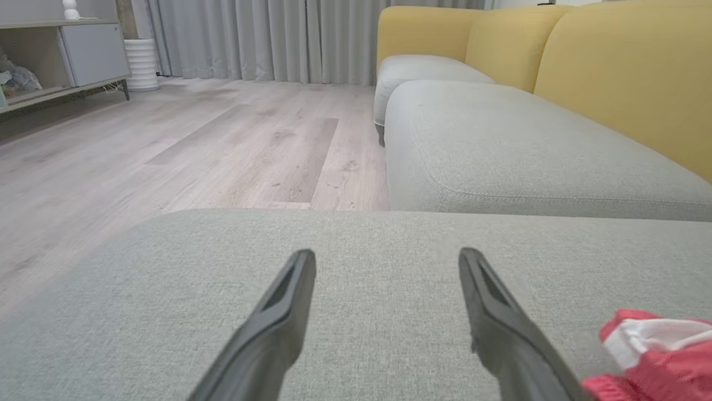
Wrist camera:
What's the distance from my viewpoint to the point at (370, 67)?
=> It's about 11.7 ft away.
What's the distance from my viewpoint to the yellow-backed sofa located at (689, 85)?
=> Approximately 2.4 ft.
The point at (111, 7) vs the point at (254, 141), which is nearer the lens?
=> The closer one is the point at (254, 141).
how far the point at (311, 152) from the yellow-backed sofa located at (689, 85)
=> 4.5 ft or so.
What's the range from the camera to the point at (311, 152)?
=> About 5.7 ft from the camera.
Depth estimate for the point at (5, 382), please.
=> 0.7 ft.
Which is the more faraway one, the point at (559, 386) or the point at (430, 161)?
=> the point at (430, 161)
